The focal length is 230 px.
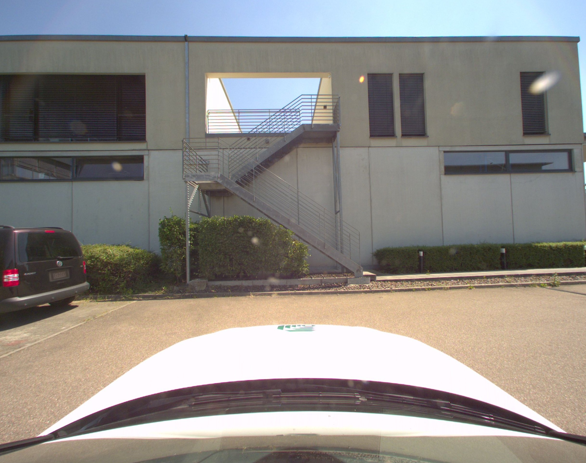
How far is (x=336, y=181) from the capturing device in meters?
8.77

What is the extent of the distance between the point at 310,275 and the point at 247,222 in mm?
2629

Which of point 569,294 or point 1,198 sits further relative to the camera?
point 1,198

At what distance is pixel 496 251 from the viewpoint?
8078 millimetres

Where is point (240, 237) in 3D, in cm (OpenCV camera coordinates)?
(-153, 16, 680)

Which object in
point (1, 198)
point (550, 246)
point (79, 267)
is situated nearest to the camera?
point (79, 267)

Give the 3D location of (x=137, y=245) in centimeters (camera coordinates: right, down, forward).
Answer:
(-595, 55, 893)

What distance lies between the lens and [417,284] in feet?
22.0

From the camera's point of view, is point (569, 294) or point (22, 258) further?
point (569, 294)

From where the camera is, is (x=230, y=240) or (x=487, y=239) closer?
(x=230, y=240)

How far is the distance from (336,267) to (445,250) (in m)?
3.78

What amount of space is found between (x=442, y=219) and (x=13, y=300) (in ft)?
40.4

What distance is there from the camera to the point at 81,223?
351 inches

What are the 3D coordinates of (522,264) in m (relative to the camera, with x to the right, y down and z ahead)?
(8.00, 1.12, 8.13)

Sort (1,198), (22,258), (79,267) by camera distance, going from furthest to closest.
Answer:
(1,198) > (79,267) > (22,258)

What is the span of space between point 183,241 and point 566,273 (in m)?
11.6

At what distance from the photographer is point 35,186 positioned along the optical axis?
894 cm

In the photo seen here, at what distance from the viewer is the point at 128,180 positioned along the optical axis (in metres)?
8.99

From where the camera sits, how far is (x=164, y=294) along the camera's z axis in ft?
20.4

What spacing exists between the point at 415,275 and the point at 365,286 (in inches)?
83.9

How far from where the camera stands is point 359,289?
641 cm

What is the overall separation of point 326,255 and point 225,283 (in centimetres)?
334

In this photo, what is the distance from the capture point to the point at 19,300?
4218 mm
